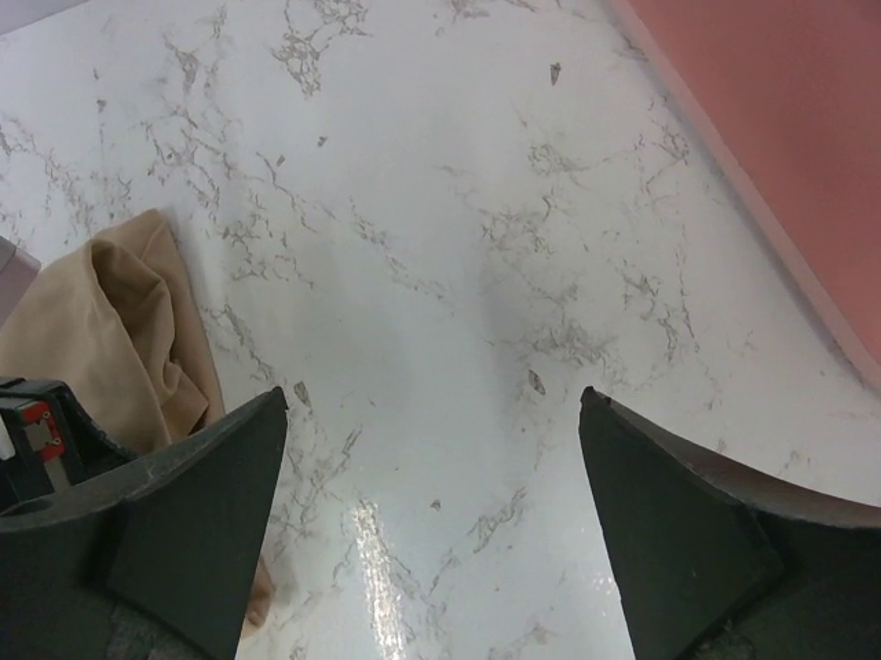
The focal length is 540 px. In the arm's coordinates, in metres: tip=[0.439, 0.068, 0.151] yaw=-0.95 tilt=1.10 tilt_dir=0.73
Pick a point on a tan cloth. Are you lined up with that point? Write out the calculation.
Tan cloth: at (105, 323)
Where the gripper would land if it went straight down: (489, 427)
Gap right in the image ≈ -0.183 m
Gap up in the image ≈ 0.051 m
Image right, in the arm's axes = (cos(yaw), sin(yaw)) = (cos(-0.95), sin(-0.95)) = (0.582, -0.813)
Image up, in the arm's axes = (-sin(yaw), cos(yaw)) = (0.813, 0.582)
Move = gap right × image right + gap up × image up = -0.183 × (0.582, -0.813) + 0.051 × (0.813, 0.582) = (-0.065, 0.178) m
New position = tip + move = (0.439, 0.068) + (-0.065, 0.178) = (0.374, 0.246) m
Distance to move = √((-0.065)² + 0.178²) = 0.189 m
Lined up (within 0.02 m)? 0.189 ≥ 0.02, so no
